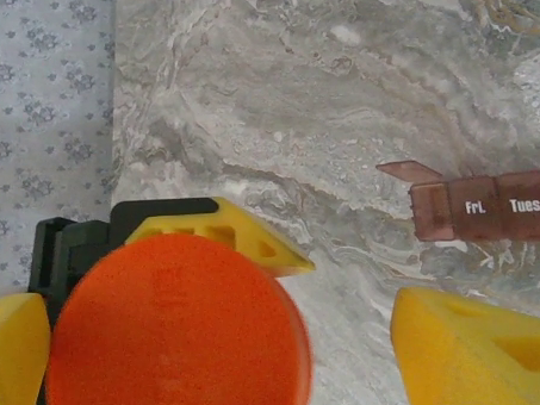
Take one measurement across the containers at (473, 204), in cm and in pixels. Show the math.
Actual span ≈ 4.0 cm
Opposite edges: (473, 176), (473, 241)
Apparent span = 241 - 176 = 65 px
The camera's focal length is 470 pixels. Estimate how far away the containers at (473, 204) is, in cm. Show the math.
Distance = focal length * actual span / apparent span = 470 * 4.0 / 65 = 28.9 cm
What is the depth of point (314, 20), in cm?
41.9
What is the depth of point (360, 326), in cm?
37.1
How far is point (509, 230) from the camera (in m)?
0.269
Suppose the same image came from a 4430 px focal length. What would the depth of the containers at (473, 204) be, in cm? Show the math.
Distance = focal length * actual span / apparent span = 4430 * 4.0 / 65 = 272.6 cm
